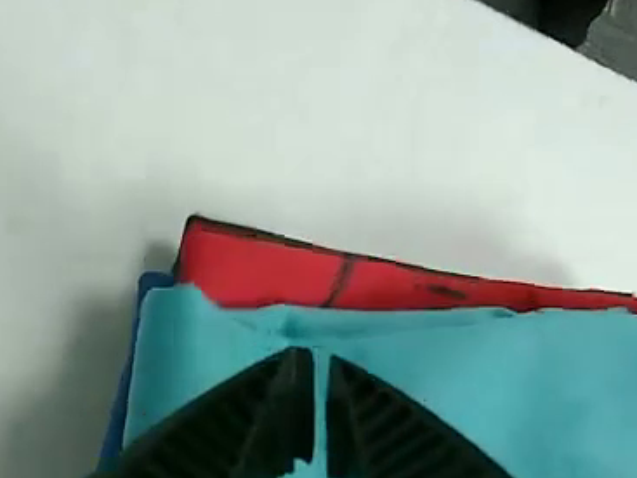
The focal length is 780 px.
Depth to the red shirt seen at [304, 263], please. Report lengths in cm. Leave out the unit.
21.6

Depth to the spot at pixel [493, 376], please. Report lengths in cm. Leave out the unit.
20.6

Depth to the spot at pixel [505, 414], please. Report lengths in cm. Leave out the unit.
20.4

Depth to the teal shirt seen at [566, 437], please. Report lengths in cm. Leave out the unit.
20.4

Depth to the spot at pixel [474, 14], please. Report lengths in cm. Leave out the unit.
32.6

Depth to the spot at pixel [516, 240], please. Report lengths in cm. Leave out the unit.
30.3

